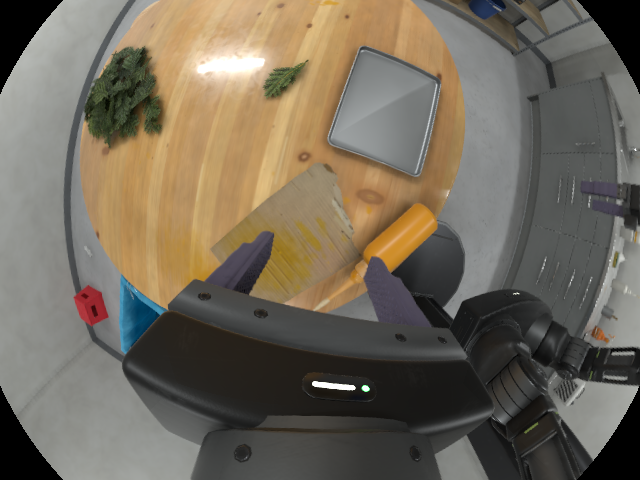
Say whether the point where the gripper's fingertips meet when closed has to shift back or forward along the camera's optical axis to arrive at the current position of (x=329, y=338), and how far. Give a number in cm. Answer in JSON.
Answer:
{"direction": "back", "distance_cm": 12.3}

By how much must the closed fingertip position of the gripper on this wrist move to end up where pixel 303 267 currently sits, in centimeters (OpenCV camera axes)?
(-3.5, 4.3, 25.4)

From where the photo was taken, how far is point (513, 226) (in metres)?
1.20

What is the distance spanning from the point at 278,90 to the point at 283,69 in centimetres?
5.9

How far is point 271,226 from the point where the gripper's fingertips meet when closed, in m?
0.26

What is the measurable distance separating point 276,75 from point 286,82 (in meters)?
0.03

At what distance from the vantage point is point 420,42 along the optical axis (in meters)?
0.32

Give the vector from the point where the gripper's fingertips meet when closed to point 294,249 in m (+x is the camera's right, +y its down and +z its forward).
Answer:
(-0.052, 0.005, 0.244)

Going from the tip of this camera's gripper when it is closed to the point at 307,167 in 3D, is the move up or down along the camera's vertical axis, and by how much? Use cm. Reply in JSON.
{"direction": "up", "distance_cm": 15.5}

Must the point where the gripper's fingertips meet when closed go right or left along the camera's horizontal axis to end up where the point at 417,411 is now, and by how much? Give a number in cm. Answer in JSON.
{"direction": "right", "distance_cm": 2.4}

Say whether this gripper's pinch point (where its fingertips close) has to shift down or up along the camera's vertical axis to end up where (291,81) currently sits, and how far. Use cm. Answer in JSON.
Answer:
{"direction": "up", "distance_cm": 33.8}

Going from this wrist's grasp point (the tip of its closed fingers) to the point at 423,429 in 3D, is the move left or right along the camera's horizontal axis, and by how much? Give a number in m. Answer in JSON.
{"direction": "right", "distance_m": 0.025}

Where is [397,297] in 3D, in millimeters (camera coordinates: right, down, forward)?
(47, 35, 121)

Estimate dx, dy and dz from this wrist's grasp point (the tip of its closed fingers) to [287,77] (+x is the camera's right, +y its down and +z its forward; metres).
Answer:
(-0.066, -0.342, 0.150)

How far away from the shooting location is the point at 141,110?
34.0 centimetres

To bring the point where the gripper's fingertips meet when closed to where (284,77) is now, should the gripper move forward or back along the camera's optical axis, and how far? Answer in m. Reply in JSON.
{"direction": "forward", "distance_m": 0.151}

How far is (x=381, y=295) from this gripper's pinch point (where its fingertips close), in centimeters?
6.6

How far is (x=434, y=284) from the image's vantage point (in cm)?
100.9

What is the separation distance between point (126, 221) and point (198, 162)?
0.29 meters

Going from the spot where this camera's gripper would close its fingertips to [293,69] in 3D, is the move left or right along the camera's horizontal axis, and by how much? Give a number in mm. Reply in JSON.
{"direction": "left", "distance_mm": 55}
